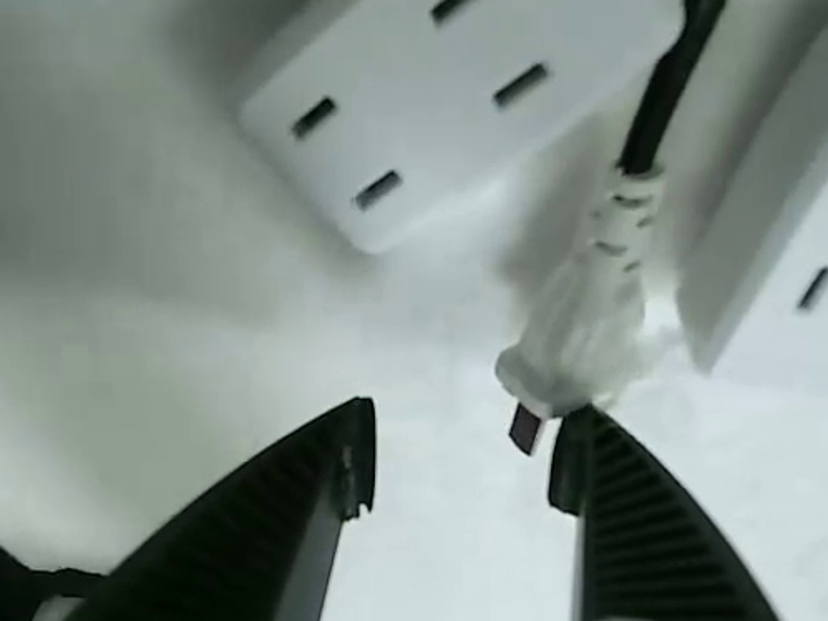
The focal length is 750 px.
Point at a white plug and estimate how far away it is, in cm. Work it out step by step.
Pixel: (574, 357)
Endpoints: (547, 284), (638, 339)
Size in pixels = √((638 − 547)² + (339 − 284)²) = 106 px
Real size ≈ 1.7 cm
Depth = focal length × real size ÷ size in pixels = 750 × 1.7 ÷ 106 = 12.0 cm
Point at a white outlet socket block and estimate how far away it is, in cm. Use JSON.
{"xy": [807, 294], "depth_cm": 10.3}
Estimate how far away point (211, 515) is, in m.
0.10
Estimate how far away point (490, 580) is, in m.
0.18
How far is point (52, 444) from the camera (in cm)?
16.7
